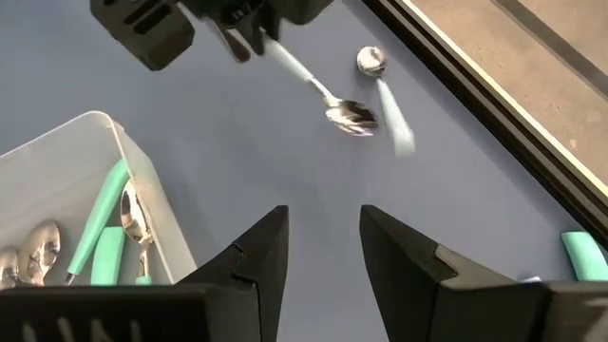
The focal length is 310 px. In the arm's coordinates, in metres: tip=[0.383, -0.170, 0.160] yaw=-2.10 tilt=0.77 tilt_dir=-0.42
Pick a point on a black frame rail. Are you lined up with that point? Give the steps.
Black frame rail: pixel (494, 113)
Going straight down, the gripper lands at: (336, 268)
Error right in the image ≈ 0.143 m
Error up in the image ≈ 0.128 m
Image right, in the arm's axes = (cos(yaw), sin(yaw)) = (cos(-2.10), sin(-2.10)) = (-0.505, -0.863)
Image up, in the arm's axes = (-sin(yaw), cos(yaw)) = (0.863, -0.505)
Move = error right × image right + error up × image up = 0.143 × (-0.505, -0.863) + 0.128 × (0.863, -0.505) = (0.038, -0.188) m
New position = tip + move = (0.383, -0.170) + (0.038, -0.188) = (0.421, -0.358) m
Distance to move = √(0.038² + (-0.188)²) = 0.192 m
Lined up (within 0.02 m)? 0.192 ≥ 0.02, so no
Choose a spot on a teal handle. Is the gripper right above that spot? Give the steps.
Teal handle: pixel (580, 252)
Going straight down, the gripper lands at: (336, 268)
Error right in the image ≈ 0.185 m
Error up in the image ≈ 0.010 m
Image right, in the arm's axes = (cos(yaw), sin(yaw)) = (cos(-2.10), sin(-2.10)) = (-0.505, -0.863)
Image up, in the arm's axes = (-sin(yaw), cos(yaw)) = (0.863, -0.505)
Move = error right × image right + error up × image up = 0.185 × (-0.505, -0.863) + 0.010 × (0.863, -0.505) = (-0.085, -0.165) m
New position = tip + move = (0.383, -0.170) + (-0.085, -0.165) = (0.298, -0.335) m
Distance to move = √((-0.085)² + (-0.165)²) = 0.186 m
Lined up (within 0.02 m)? 0.186 ≥ 0.02, so no
